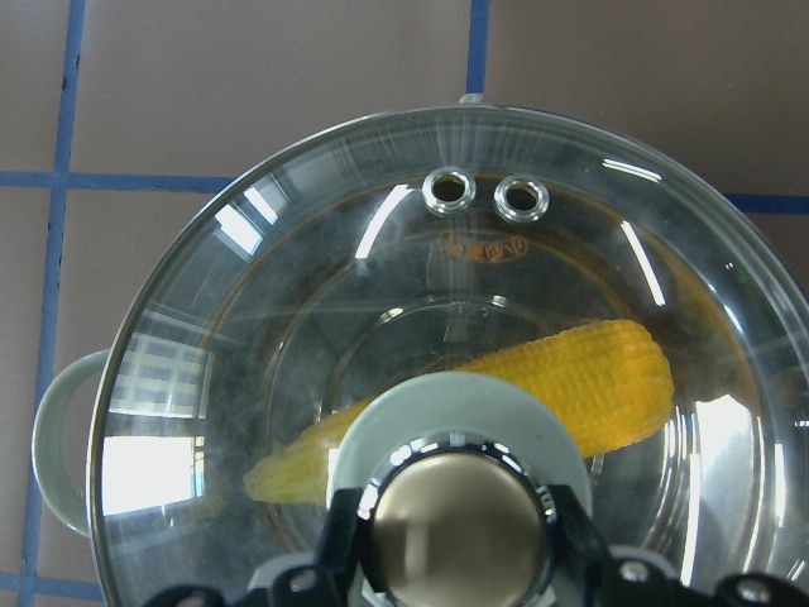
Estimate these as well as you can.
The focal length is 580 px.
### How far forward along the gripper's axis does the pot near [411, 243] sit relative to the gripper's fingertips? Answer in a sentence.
Projected onto the approach axis, the distance from the fingertips to the pot near [411, 243] comes to 0.071 m.

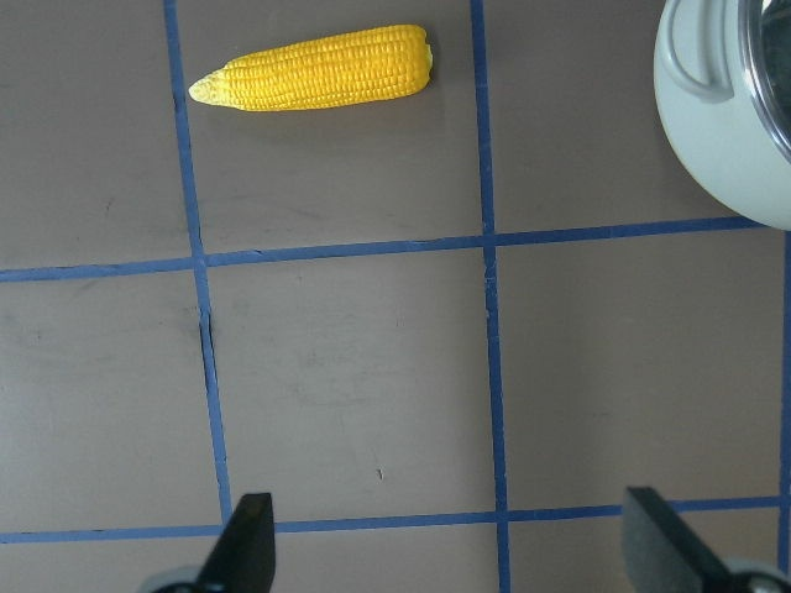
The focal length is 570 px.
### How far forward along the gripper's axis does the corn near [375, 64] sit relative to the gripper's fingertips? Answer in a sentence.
Projected onto the approach axis, the distance from the fingertips to the corn near [375, 64] comes to 0.267 m.

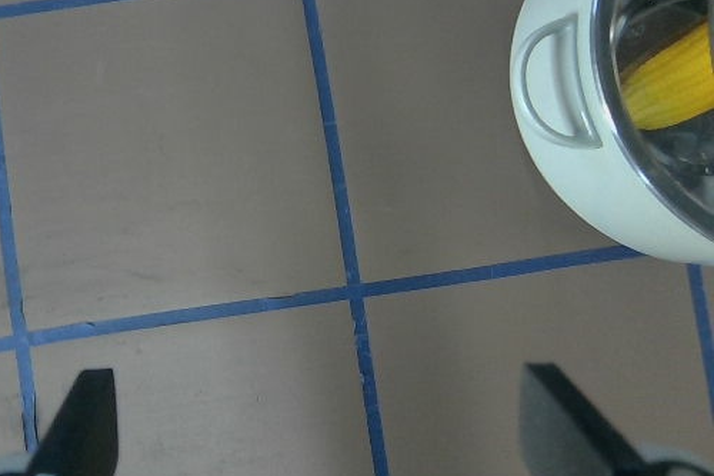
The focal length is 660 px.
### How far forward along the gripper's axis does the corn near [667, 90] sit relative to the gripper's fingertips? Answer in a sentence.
Projected onto the approach axis, the distance from the fingertips to the corn near [667, 90] comes to 0.249 m.

